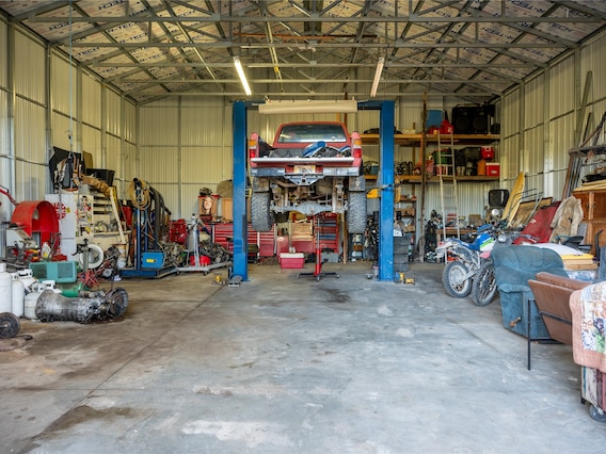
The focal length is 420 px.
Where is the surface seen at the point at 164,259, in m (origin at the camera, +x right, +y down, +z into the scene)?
(-3.38, 0.80, 10.35)

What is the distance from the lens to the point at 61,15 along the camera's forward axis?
9032 mm

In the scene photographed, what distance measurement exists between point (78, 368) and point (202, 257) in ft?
23.0

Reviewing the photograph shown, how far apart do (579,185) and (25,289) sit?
421 inches

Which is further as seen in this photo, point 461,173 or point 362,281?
point 461,173

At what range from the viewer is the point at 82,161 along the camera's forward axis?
1059cm

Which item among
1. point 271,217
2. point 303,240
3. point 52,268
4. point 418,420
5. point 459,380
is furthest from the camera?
point 303,240

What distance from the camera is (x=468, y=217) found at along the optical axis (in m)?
14.7

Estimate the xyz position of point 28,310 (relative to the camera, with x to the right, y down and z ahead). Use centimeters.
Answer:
(-360, 110, 555)

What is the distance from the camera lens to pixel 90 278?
7.07 meters

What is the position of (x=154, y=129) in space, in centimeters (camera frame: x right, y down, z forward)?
(-548, -360, 1558)

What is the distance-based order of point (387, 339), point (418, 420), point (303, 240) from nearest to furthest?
point (418, 420) < point (387, 339) < point (303, 240)

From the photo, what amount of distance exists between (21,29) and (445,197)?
42.3 ft

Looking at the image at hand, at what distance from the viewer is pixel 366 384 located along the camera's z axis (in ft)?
11.1

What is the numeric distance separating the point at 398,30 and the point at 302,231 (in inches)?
253

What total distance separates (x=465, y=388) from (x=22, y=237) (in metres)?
7.27

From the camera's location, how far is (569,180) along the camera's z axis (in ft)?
30.5

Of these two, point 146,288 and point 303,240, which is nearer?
point 146,288

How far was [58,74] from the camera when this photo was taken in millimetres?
10555

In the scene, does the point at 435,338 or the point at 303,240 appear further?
the point at 303,240

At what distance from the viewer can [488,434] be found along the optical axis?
259 cm

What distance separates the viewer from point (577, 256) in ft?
18.8

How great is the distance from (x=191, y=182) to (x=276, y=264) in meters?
5.24
